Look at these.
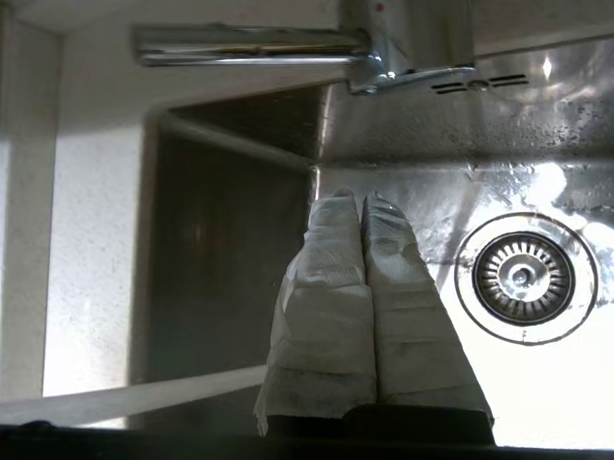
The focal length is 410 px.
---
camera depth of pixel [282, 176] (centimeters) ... 48.0
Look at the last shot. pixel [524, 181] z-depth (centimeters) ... 38.9
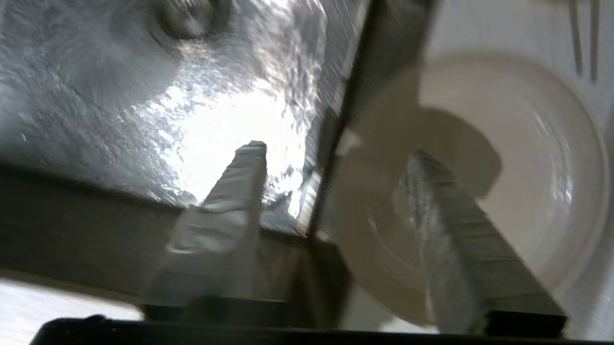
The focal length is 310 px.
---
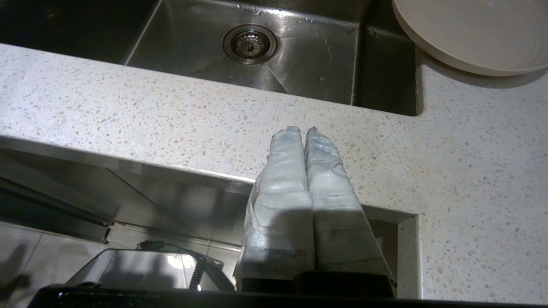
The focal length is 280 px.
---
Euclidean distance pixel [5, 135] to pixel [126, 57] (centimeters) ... 36.7
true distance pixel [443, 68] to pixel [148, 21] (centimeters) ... 59.2
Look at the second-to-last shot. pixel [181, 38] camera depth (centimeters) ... 40.4
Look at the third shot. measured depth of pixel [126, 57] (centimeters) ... 55.7
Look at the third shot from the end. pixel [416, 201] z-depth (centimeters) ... 44.2
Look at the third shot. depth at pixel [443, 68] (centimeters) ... 29.9
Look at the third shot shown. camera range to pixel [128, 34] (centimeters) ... 55.6
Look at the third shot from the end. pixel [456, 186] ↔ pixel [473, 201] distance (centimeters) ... 2.3
